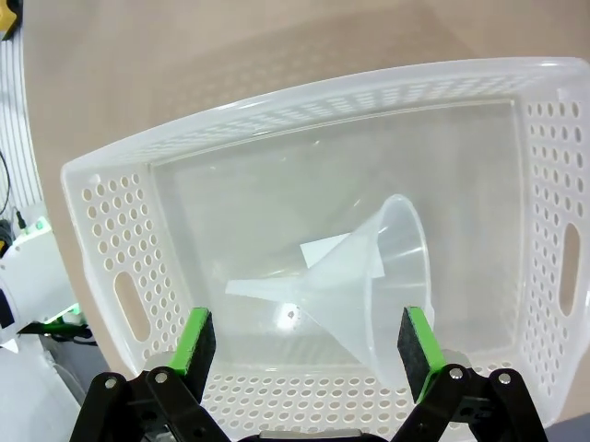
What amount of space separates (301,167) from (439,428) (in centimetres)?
17.0

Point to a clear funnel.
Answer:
(369,271)

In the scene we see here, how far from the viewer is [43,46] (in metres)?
0.231

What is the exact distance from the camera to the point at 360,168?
0.665 ft

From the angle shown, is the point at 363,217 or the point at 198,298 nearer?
the point at 363,217

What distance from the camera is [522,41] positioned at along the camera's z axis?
0.152 meters

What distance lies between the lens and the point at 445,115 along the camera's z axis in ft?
0.591

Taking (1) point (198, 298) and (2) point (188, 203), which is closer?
(2) point (188, 203)

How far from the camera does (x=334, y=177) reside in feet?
0.683

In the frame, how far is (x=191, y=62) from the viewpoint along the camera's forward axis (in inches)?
8.11

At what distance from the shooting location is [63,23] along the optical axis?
0.219m

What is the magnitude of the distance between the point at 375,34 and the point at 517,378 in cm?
19.1

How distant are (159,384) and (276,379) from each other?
0.607 ft

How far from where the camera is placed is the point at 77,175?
0.174 m

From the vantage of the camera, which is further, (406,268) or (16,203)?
(16,203)

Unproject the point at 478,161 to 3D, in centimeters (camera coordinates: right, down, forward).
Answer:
(11.3, -4.0, 18.3)

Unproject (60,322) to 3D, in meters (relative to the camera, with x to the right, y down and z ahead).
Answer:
(-0.410, 0.167, 0.461)

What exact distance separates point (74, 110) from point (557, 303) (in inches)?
15.58
